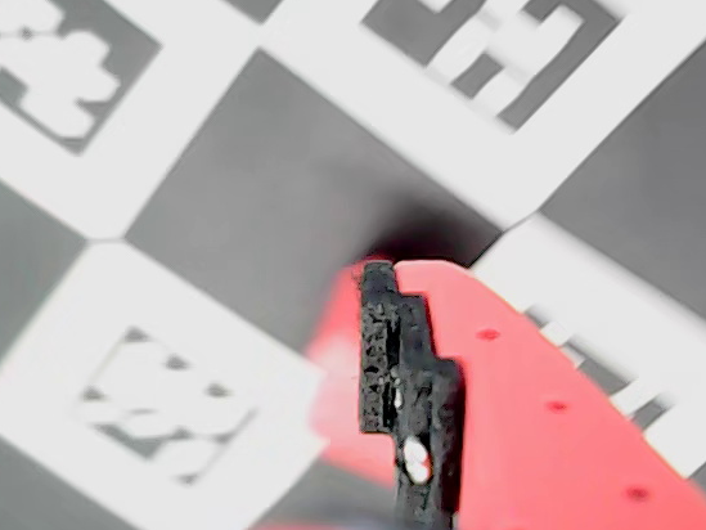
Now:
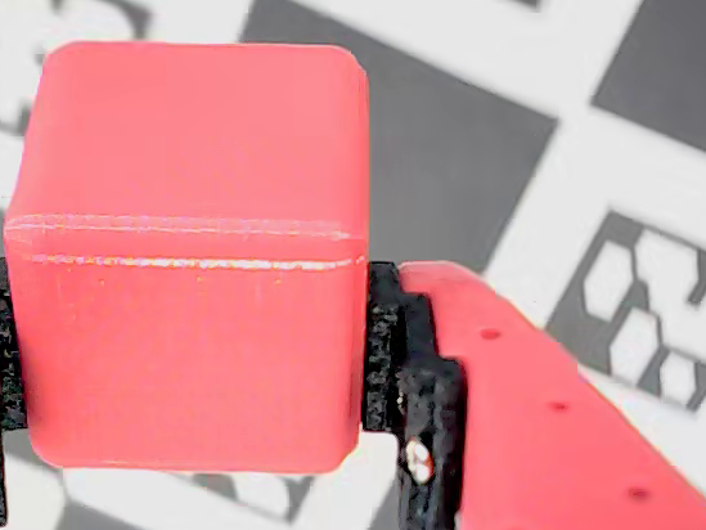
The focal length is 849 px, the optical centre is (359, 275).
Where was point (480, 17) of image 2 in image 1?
out of view
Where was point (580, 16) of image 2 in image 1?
out of view
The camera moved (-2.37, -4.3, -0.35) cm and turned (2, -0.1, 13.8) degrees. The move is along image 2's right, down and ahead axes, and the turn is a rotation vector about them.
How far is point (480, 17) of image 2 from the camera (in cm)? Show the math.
In image 1: out of view, so can't triangulate
Depth ≈ 16.6 cm
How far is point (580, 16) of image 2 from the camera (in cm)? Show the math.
In image 1: out of view, so can't triangulate
Depth ≈ 16.3 cm
